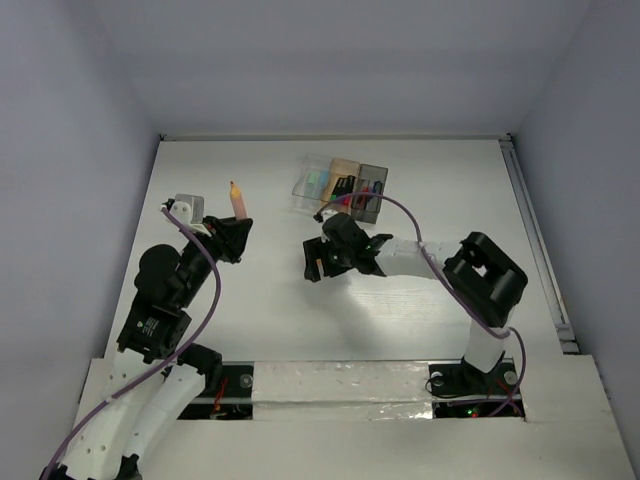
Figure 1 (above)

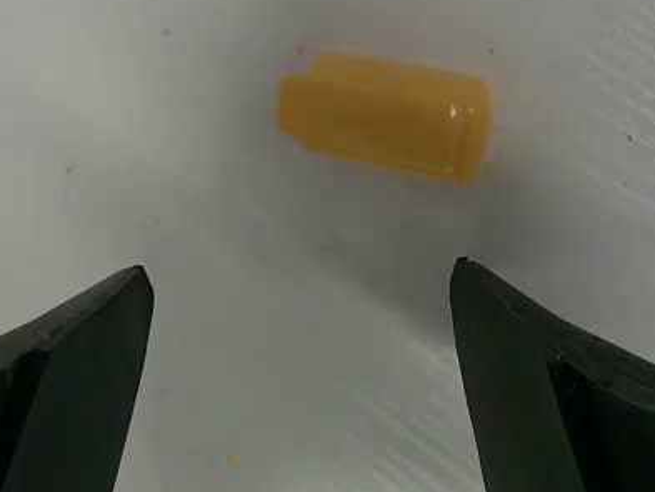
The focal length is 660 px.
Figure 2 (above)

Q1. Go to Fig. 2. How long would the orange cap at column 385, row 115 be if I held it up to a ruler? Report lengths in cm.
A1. 4.9

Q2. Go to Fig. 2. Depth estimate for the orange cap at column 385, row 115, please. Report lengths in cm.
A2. 14.6

